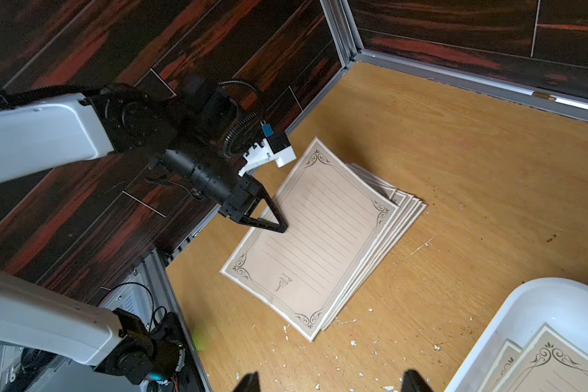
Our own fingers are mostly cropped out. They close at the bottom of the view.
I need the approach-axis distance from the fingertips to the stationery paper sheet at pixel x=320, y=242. 0.371 meters
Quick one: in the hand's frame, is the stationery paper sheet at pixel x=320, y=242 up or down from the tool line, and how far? 0.150 meters down
